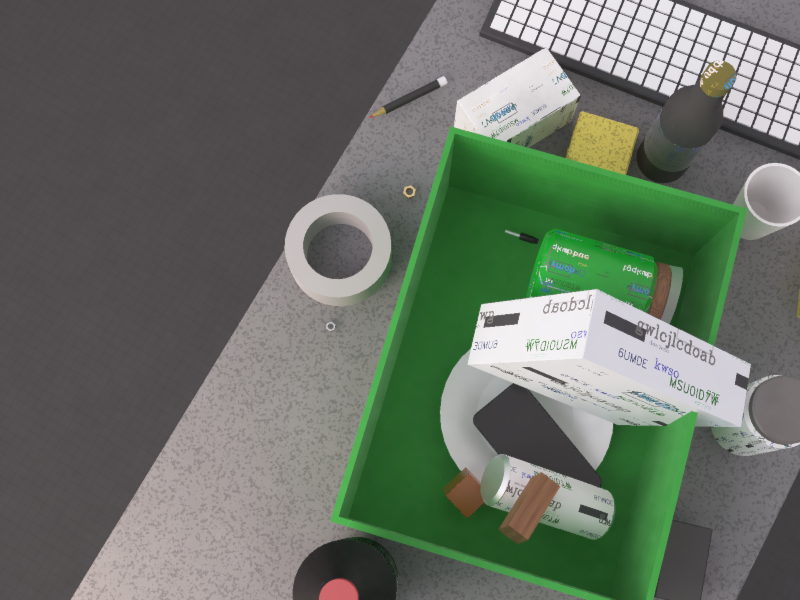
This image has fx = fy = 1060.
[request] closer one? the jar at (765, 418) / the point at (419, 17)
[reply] The jar at (765, 418)
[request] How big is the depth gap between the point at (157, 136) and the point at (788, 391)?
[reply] Roughly 94.2 centimeters
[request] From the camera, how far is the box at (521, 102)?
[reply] Roughly 115.4 centimeters
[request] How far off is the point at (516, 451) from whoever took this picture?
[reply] Roughly 111.7 centimeters
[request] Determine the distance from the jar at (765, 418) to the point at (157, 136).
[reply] Roughly 130.8 centimeters
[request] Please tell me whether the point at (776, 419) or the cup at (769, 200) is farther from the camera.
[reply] The cup at (769, 200)
